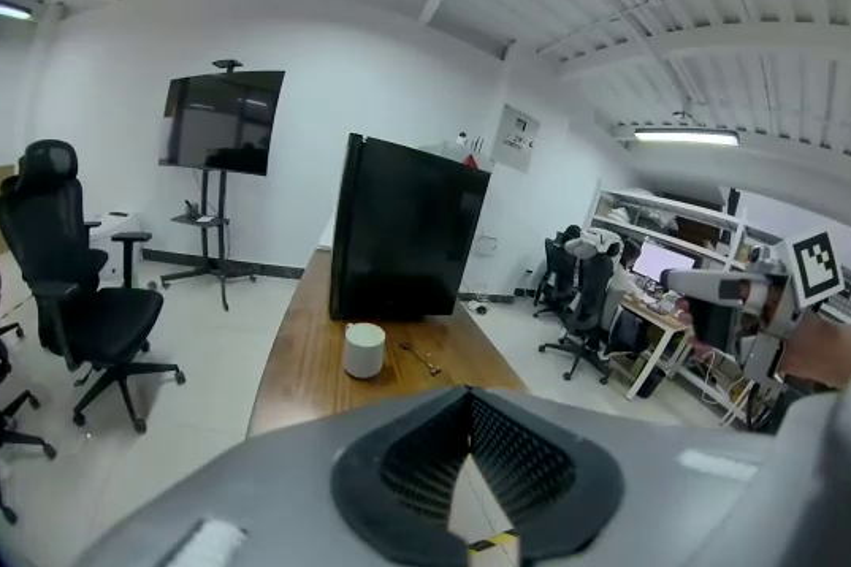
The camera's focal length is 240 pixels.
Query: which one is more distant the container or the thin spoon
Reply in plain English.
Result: Farther: the thin spoon
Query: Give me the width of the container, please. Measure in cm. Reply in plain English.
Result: The container: about 7.9 centimeters.
